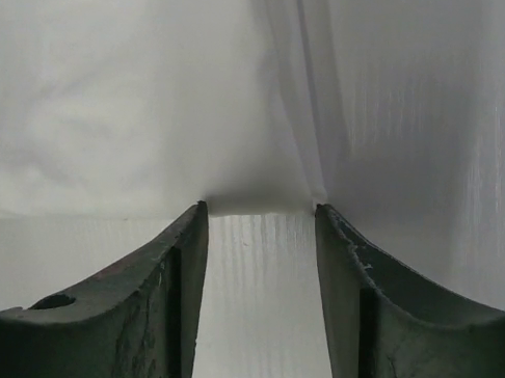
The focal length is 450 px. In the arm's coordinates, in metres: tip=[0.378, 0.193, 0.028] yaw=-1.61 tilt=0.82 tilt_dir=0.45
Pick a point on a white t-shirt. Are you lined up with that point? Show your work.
White t-shirt: at (71, 76)
Going straight down, the gripper lands at: (273, 206)
Offset right in the picture ≈ -0.094 m
Offset up in the picture ≈ 0.043 m
Picture right, in the arm's axes = (cos(yaw), sin(yaw)) = (cos(-1.61), sin(-1.61)) = (-0.039, -0.999)
Picture up, in the arm's axes = (-sin(yaw), cos(yaw)) = (0.999, -0.039)
Move = offset right * picture right + offset up * picture up = -0.094 * (-0.039, -0.999) + 0.043 * (0.999, -0.039) = (0.047, 0.092) m
Goal = tip + move = (0.378, 0.193) + (0.047, 0.092) = (0.425, 0.285) m
Distance to move = sqrt(0.047^2 + 0.092^2) = 0.103 m
Lined up (within 0.02 m)? 0.103 >= 0.02, so no
